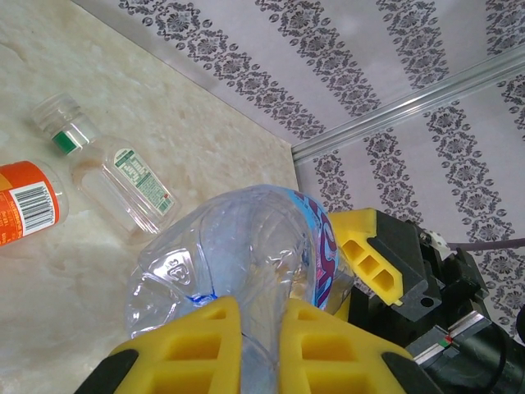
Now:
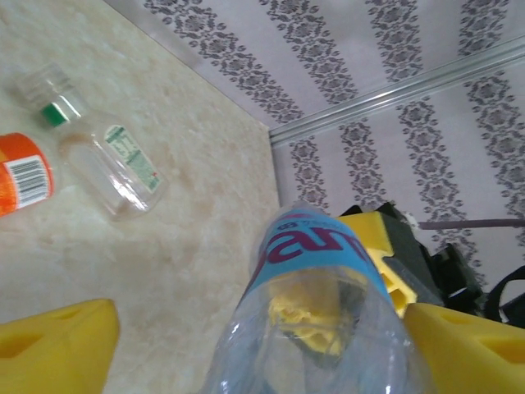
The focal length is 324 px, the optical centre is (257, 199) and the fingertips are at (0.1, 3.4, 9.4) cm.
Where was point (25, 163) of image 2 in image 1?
[30, 190]
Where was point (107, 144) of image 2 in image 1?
[116, 167]
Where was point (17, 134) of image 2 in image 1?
[25, 162]
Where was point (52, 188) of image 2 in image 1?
[57, 213]
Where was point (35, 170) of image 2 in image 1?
[41, 196]
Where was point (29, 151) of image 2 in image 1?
[35, 178]
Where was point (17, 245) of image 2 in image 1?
[28, 272]
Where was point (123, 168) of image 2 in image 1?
[133, 191]
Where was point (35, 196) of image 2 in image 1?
[41, 222]
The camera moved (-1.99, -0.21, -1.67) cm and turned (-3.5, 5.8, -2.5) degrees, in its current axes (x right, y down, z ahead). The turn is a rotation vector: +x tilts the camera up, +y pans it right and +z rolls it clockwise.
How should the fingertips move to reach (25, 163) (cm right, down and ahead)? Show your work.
Match in image 1: (30, 190)
Lens distortion: small
With the camera's turn undone = (30, 190) rotated by (3.5, -5.8, 2.5) degrees = (-23, 157)
Parallax in x = -23 - 25 = -48 px
Pixels from centre = -23 - 257 = -280 px
Depth = (focal length * move right - pixels from centre * move ahead) / parallax = (324 * (-1.99) - (-280) * (-1.67)) / (-48) = (-644.76 - 467.6) / (-48) = -1112.36 / (-48) = 23.2 cm
Right of the camera ≈ -16.9 cm
Down from the camera ≈ -2.6 cm
From the fingertips = (right, down, depth) - fingertips = (-16.9, -2.6, 23.2) - (0.1, 3.4, 9.4) = (-17.0, -6.0, 13.8) cm
If I closed now, would that point be between the fingertips? no
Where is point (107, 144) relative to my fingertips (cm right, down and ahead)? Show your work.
Match in image 1: (116, 167)
Lens distortion: small
With the camera's turn undone = (116, 167) rotated by (3.5, -5.8, 2.5) degrees = (76, 137)
Parallax in x = 76 - 107 = -31 px
Pixels from centre = 76 - 257 = -181 px
Depth = (focal length * move right - pixels from centre * move ahead) / parallax = (324 * (-1.99) - (-181) * (-1.67)) / (-31) = (-644.76 - 302.27) / (-31) = -947.03 / (-31) = 30.5 cm
Right of the camera = (x - centre x) * depth / focal length = (107 - 257) * 30.5 / 324 = -14.1 cm
Down from the camera = (y - centre y) * depth / focal length = (144 - 199) * 30.5 / 324 = -5.2 cm
From the fingertips = (right, down, depth) - fingertips = (-14.1, -5.2, 30.5) - (0.1, 3.4, 9.4) = (-14.2, -8.6, 21.1) cm
If I closed now, would that point be between the fingertips? no
